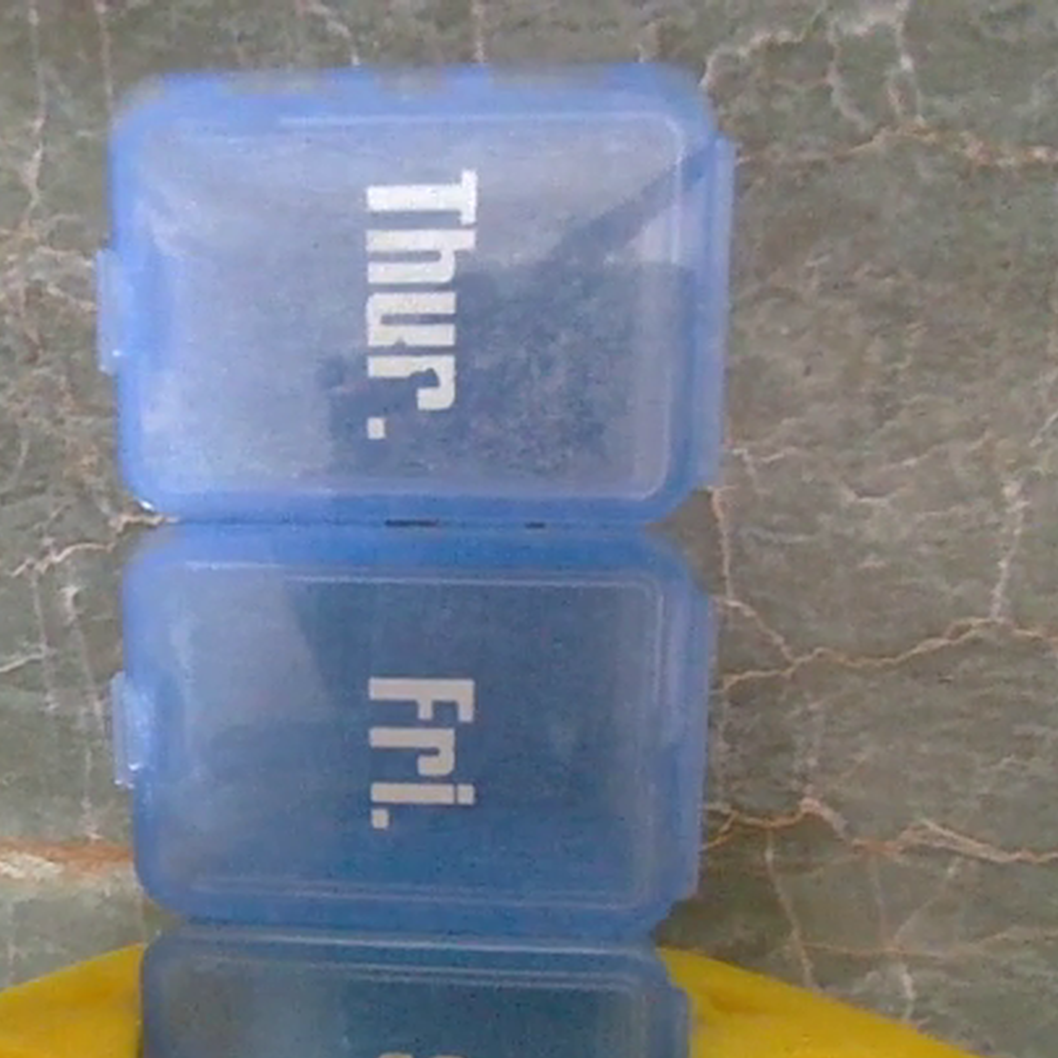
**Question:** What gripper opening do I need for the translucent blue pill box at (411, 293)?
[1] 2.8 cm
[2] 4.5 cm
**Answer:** [1] 2.8 cm

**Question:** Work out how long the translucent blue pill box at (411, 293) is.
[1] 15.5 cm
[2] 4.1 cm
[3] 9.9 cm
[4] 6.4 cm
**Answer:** [2] 4.1 cm

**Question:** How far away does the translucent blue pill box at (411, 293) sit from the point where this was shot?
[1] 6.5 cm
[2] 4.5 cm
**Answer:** [1] 6.5 cm

